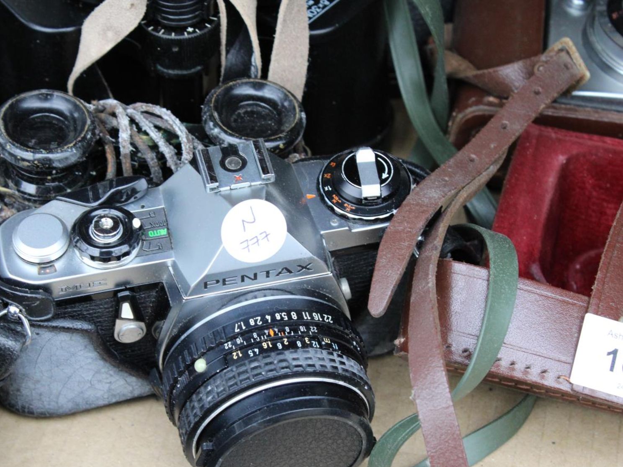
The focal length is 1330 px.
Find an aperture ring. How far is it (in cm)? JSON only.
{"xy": [243, 352], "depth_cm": 39.4}
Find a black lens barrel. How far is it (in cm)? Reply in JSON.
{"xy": [270, 396], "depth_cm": 39.2}
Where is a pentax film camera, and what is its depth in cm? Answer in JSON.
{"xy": [227, 300], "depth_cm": 40.5}
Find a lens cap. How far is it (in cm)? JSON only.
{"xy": [285, 442], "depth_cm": 40.5}
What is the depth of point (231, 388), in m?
0.391
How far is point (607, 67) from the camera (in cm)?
48.1
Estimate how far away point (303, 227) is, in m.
0.405
